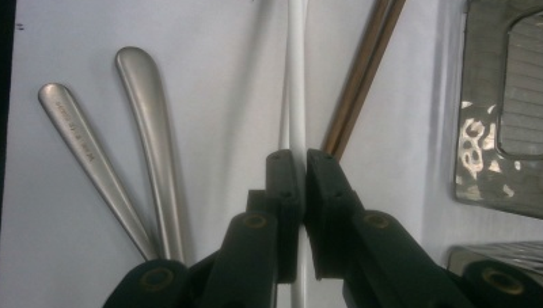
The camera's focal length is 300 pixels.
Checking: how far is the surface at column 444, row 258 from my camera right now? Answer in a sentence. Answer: It's about 21.1 centimeters away.
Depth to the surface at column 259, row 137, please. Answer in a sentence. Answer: It's 16.6 centimeters away.
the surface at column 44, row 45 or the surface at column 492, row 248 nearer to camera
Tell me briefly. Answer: The surface at column 44, row 45, I think.
